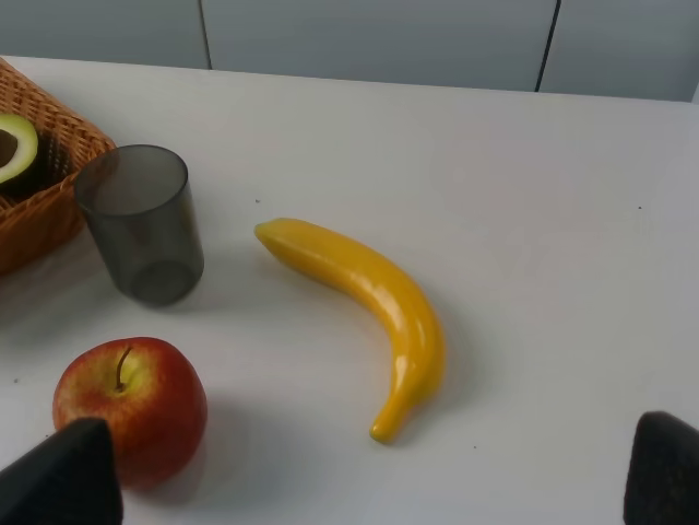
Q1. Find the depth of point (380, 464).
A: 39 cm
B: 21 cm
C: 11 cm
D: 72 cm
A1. A

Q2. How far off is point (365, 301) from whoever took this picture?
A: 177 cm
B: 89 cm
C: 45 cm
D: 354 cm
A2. C

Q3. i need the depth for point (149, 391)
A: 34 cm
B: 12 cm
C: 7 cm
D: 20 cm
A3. A

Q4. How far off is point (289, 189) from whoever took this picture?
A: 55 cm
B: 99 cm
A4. A

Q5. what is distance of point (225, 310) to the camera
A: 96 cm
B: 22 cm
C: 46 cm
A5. C

